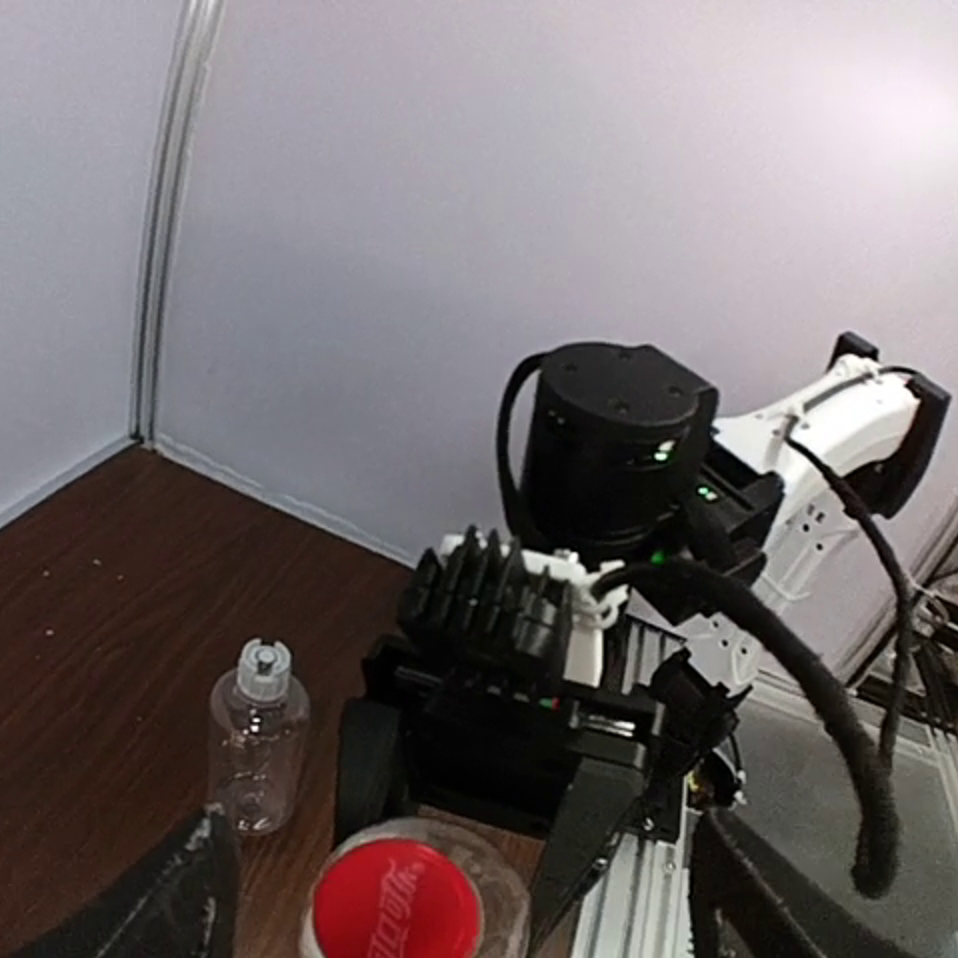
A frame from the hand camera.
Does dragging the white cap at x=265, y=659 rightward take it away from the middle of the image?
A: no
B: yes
A: no

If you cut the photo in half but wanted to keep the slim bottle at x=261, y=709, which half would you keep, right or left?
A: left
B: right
A: left

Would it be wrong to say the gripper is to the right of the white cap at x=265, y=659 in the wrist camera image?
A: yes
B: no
B: no

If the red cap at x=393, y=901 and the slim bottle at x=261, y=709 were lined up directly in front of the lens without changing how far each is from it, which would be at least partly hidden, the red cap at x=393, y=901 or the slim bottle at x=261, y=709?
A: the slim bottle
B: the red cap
A: the slim bottle

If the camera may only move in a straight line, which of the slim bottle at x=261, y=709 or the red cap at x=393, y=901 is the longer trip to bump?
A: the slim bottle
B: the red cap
A: the slim bottle

